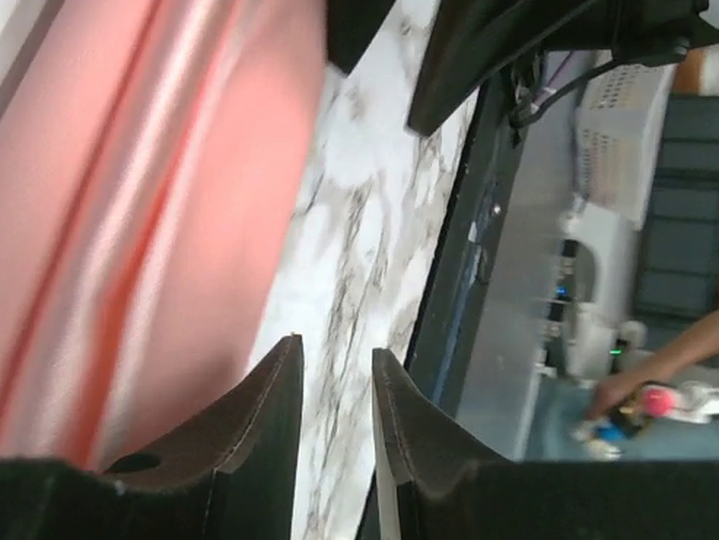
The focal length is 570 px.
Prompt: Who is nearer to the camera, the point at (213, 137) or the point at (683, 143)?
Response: The point at (213, 137).

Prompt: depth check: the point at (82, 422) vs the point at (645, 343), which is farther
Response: The point at (645, 343).

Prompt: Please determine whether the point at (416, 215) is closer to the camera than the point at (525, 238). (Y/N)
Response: Y.

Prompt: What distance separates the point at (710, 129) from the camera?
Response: 2.514 m.

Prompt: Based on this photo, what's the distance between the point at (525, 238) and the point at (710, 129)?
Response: 2.410 m.

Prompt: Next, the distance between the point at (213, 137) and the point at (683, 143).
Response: 2.873 m.

